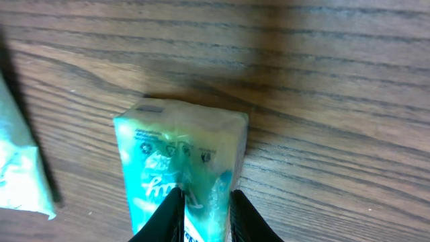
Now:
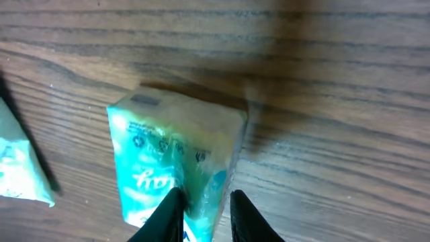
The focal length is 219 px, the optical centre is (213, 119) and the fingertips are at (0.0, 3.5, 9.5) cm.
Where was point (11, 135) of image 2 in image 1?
[20, 141]
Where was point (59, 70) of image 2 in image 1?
[85, 75]
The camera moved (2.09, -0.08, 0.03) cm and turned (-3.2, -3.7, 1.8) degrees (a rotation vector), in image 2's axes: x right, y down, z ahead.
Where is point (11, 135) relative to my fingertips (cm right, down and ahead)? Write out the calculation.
In image 1: (20, 141)
Lens distortion: small
Without the rotation = (20, 141) rotated by (3.2, 3.7, -1.8) degrees = (45, 133)
Disparity in x = 45 - 11 = 34 px
Pixels from centre = 45 - 213 = -168 px
Depth = (focal length × move right - pixels from centre × move ahead) / disparity = (219 × 2.09 - (-168) × 0.03) / 34 = (457.71 - (-5.04)) / 34 = 462.75 / 34 = 13.6 cm
Right of the camera ≈ -12.7 cm
Down from the camera ≈ 1.0 cm
From the fingertips = (right, down, depth) - fingertips = (-12.7, 1.0, 13.6) - (0.0, 3.5, 9.5) = (-12.7, -2.5, 4.1) cm
Would the fingertips close on that exact spot? no
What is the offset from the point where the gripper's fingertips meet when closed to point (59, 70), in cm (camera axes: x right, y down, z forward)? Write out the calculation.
In image 1: (85, 75)
Lens distortion: small
Without the rotation = (85, 75) rotated by (3.2, 3.7, -1.8) degrees = (100, 68)
Disparity in x = 100 - 59 = 41 px
Pixels from centre = 100 - 213 = -113 px
Depth = (focal length × move right - pixels from centre × move ahead) / disparity = (219 × 2.09 - (-113) × 0.03) / 41 = (457.71 - (-3.39)) / 41 = 461.1 / 41 = 11.2 cm
Right of the camera ≈ -8.0 cm
Down from the camera ≈ -2.6 cm
From the fingertips = (right, down, depth) - fingertips = (-8.0, -2.6, 11.2) - (0.0, 3.5, 9.5) = (-8.0, -6.1, 1.7) cm
Would the fingertips close on that exact spot? no
